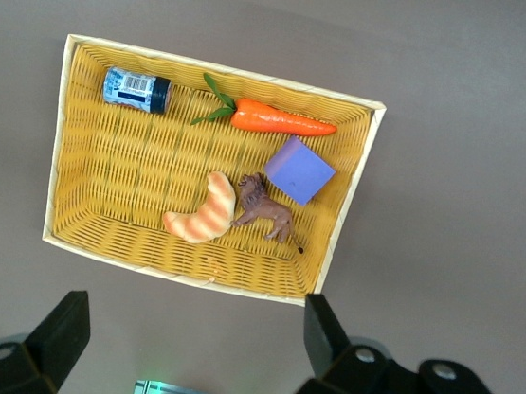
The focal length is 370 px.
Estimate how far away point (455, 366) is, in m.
0.096
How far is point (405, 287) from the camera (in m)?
0.557
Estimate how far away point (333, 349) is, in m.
0.113
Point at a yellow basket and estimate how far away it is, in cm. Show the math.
Position in the image: (62, 139)
Endpoints: (55, 142), (349, 207)
Apparent size = sqrt((349 - 55)^2 + (207 - 142)^2) = 301 px
True size ≈ 37.8 cm
Depth = focal length * true size / apparent size = 370 * 37.8 / 301 = 46.5 cm
